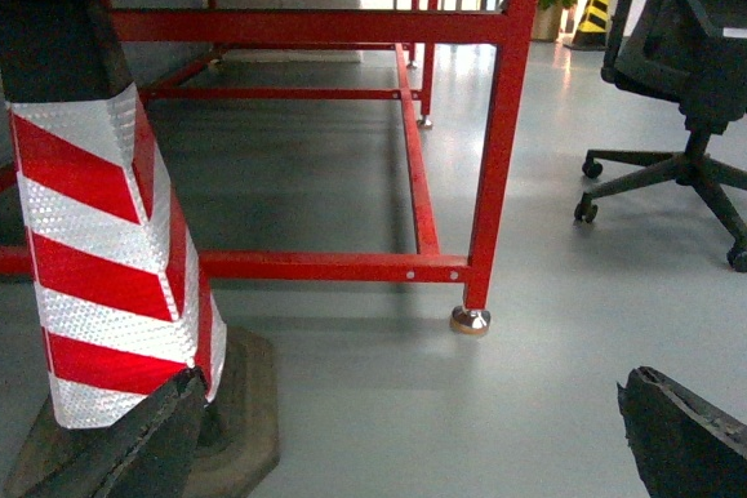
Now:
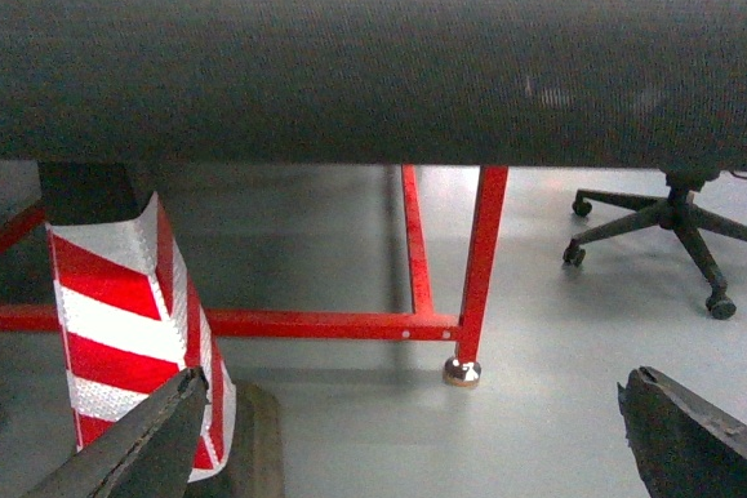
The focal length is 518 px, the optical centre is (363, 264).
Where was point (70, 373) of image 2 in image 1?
[38, 285]
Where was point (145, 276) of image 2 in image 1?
[120, 169]
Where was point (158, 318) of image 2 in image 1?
[135, 220]
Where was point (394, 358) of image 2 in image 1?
[397, 306]
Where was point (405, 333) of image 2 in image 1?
[410, 274]
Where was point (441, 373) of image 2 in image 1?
[448, 321]
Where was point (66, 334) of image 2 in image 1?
[32, 237]
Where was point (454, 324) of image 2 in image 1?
[463, 264]
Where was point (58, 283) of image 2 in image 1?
[22, 174]
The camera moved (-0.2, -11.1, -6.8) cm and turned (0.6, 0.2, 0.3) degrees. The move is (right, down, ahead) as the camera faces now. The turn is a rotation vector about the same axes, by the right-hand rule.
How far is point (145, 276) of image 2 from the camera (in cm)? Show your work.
Same point in image 1: (120, 169)
Lens distortion: small
With the camera's turn undone = (120, 169) rotated by (-0.6, -0.2, -0.3) degrees = (118, 176)
Parallax in y = 176 - 276 = -100 px
Pixels from centre = 176 - 264 = -88 px
Depth = (focal length · move down - pixels from centre · move ahead) / parallax = (518 · (-11.1) - (-88) · (-6.8)) / (-100) = (-5749.8 - 598.4) / (-100) = -6348.2 / (-100) = 63.5 cm
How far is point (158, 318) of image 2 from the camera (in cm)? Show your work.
Same point in image 1: (135, 220)
Lens distortion: small
With the camera's turn undone = (135, 220) rotated by (-0.6, -0.2, -0.3) degrees = (133, 227)
Parallax in y = 227 - 318 = -91 px
Pixels from centre = 227 - 264 = -37 px
Depth = (focal length · move down - pixels from centre · move ahead) / parallax = (518 · (-11.1) - (-37) · (-6.8)) / (-91) = (-5749.8 - 251.6) / (-91) = -6001.4 / (-91) = 65.9 cm
